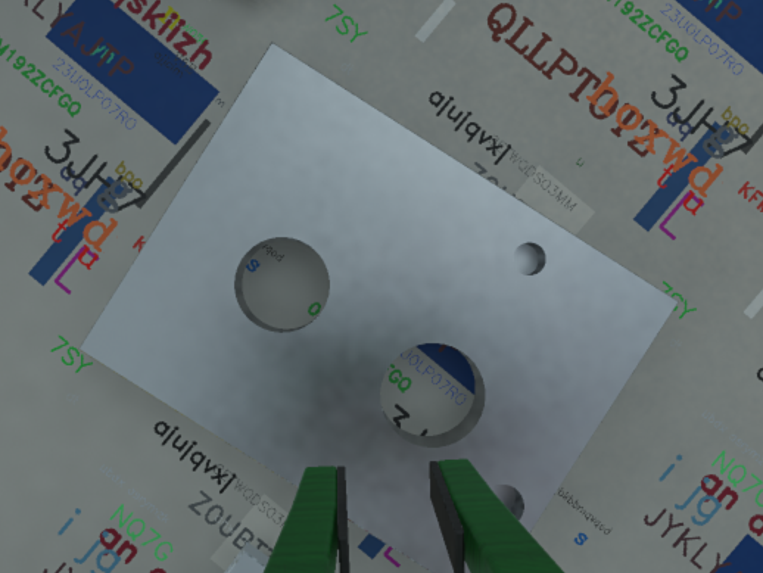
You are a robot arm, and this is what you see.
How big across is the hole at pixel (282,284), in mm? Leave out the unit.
32
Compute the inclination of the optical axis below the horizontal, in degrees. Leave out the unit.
87
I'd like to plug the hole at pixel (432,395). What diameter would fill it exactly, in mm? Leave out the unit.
35
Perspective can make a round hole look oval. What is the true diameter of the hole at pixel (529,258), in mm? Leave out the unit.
11
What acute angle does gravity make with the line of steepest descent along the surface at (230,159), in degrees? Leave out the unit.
90
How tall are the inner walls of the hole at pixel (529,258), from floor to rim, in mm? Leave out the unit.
9
